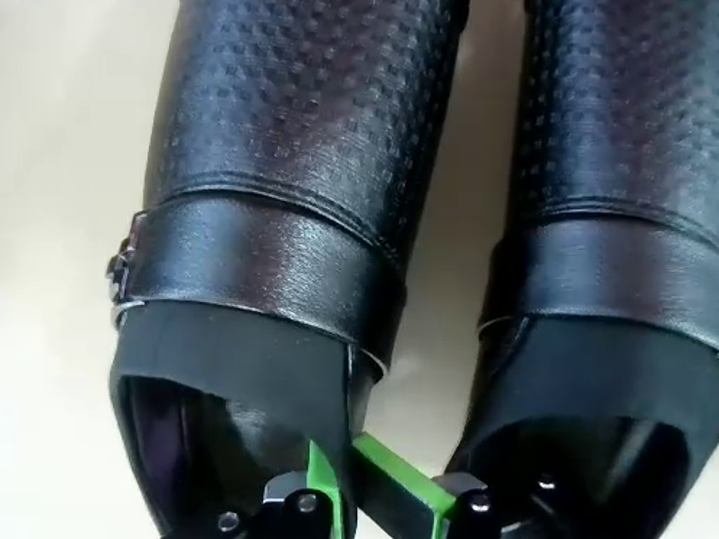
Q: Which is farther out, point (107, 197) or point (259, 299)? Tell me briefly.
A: For point (107, 197) versus point (259, 299), the deeper object is point (107, 197).
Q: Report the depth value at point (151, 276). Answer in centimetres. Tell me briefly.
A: From the viewpoint of this photo, point (151, 276) is 11.1 cm away.
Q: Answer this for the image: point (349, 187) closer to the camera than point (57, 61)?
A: yep
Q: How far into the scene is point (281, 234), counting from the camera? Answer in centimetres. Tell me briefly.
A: In camera coordinates, point (281, 234) has a depth of 10.7 cm.
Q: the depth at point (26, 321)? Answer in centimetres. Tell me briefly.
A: Measured from the camera, point (26, 321) is 21.3 cm away.
